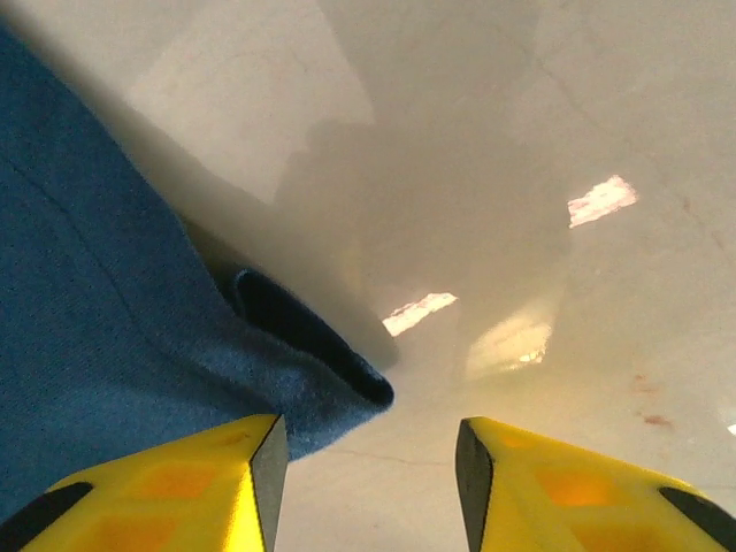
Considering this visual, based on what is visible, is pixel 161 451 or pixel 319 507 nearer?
pixel 161 451

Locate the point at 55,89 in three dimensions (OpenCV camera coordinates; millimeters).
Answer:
(-54, -32, 77)

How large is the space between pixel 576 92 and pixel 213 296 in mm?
75

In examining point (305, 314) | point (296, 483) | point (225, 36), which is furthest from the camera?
point (296, 483)

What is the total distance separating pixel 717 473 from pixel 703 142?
7.9 cm

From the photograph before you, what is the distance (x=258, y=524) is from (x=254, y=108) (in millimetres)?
69

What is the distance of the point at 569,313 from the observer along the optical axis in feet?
0.285

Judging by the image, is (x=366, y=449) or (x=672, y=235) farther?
(x=366, y=449)

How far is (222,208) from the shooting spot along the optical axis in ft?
0.281

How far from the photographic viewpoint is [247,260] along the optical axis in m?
0.091

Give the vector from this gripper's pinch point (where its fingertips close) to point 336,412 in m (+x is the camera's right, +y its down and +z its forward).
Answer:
(-0.008, -0.003, 0.007)

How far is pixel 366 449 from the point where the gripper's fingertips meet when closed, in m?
0.022

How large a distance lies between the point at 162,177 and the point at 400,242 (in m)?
0.046

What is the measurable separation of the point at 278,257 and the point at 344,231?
1.5 cm

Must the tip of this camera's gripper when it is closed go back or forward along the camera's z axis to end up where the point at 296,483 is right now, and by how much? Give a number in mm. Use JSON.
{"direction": "forward", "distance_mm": 30}

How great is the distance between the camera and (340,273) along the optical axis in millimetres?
89

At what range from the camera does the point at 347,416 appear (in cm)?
10.1

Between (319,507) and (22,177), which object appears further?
(319,507)

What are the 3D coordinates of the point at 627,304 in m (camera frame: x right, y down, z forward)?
(0.049, 0.005, 0.084)

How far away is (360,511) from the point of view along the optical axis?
0.126 m

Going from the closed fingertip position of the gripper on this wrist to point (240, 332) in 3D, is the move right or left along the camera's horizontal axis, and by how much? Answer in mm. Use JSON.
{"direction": "left", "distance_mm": 28}

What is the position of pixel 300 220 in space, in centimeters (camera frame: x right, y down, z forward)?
(-1.2, -1.0, 8.5)

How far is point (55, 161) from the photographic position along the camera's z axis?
84 millimetres

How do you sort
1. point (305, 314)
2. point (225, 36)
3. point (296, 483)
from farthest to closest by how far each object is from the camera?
point (296, 483) > point (305, 314) > point (225, 36)

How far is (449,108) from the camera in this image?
7.2cm

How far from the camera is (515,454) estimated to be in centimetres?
7.3
